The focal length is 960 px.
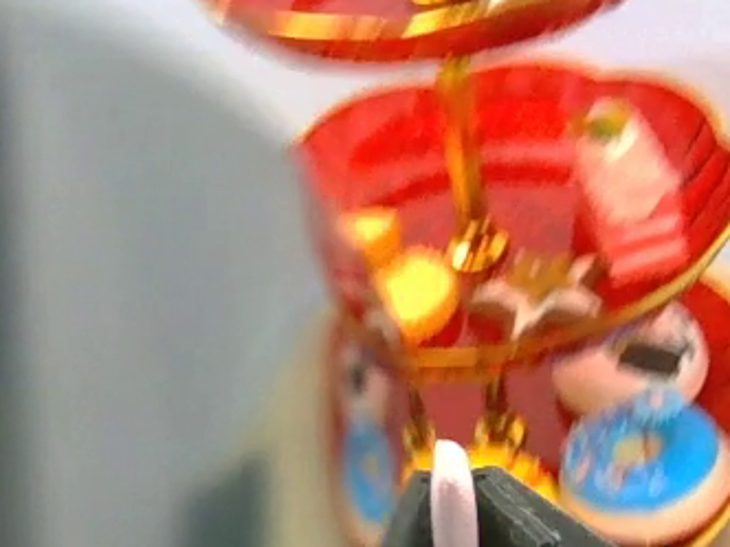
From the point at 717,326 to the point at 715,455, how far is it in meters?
0.078

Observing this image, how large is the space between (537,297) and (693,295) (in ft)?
0.466

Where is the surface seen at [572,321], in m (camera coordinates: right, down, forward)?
(0.068, 0.017, 0.325)

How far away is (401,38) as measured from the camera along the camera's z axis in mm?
259

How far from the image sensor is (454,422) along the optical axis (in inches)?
17.87

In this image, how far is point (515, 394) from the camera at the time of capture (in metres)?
0.476

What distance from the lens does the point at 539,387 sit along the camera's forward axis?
0.471 metres

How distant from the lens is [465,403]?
46.4cm

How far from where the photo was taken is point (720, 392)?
41.5 cm

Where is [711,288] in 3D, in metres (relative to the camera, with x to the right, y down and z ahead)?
(0.157, 0.008, 0.454)

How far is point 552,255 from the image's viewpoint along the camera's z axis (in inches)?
14.22

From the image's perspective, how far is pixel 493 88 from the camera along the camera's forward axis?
37.9cm

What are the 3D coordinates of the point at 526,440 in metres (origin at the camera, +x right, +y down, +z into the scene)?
(0.074, 0.078, 0.445)

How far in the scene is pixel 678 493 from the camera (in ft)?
1.218

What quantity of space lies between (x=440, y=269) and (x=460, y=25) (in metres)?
0.124

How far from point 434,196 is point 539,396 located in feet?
0.403
